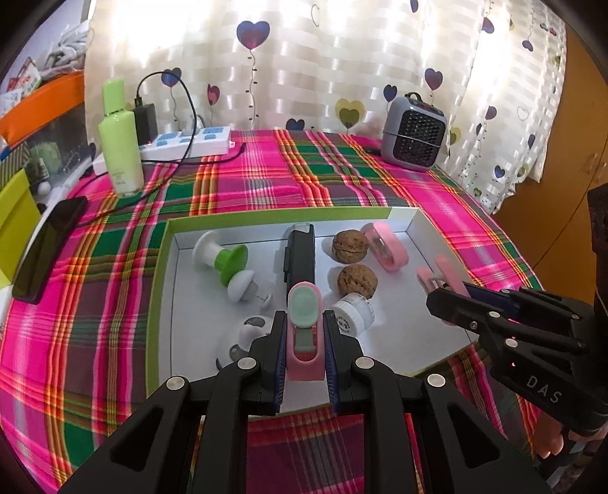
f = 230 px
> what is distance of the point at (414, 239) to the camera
9.2 in
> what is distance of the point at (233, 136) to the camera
14.9 in
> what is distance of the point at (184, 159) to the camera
11.9 in
